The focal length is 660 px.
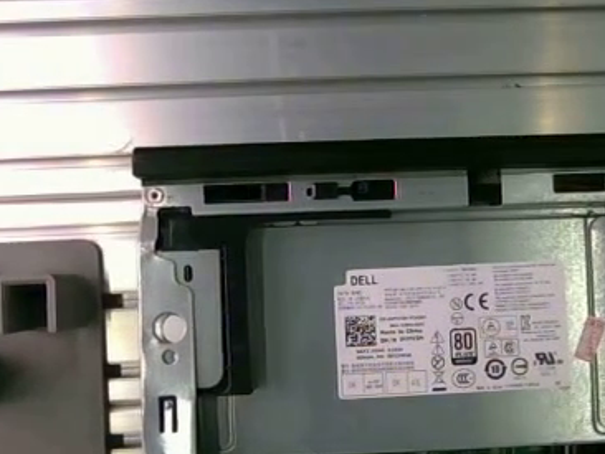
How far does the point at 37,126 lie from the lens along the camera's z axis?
38.3cm

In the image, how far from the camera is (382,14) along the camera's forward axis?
387 millimetres

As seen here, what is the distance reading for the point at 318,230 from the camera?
21.7 centimetres

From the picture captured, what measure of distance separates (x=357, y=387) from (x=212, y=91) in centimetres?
22.6

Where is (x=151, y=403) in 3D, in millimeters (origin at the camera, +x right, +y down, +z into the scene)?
(-47, 55, 200)

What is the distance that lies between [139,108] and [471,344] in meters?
0.250

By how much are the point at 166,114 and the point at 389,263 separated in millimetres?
213

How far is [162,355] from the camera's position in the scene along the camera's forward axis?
0.661 feet

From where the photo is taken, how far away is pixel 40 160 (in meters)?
0.382

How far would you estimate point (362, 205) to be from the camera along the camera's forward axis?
20.8 centimetres

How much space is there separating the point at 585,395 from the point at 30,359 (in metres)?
0.292

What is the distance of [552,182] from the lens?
209 mm

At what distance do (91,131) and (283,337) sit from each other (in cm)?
22.3

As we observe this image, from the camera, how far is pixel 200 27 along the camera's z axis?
387 millimetres

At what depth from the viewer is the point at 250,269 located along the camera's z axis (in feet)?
0.708

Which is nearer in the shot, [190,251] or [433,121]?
[190,251]

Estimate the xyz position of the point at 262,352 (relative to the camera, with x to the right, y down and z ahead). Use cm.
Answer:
(-1.3, 4.1, 21.3)

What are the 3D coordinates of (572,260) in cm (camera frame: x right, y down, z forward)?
(9.0, 1.1, 21.6)

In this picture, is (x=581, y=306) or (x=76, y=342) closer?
(x=581, y=306)

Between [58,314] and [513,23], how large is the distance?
301mm

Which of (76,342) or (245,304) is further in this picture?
(76,342)
